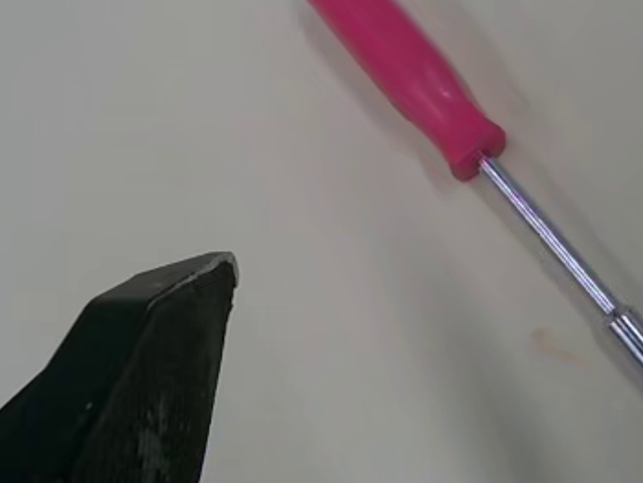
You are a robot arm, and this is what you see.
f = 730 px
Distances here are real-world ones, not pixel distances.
From the spot at (403,28) to the spot at (607,421) it is 4.8 inches.
The distance between the lens and the spot at (360,406) is 8.1 inches.
Going straight from the spot at (436,155) to the spot at (381,408) covers 2.9 inches.
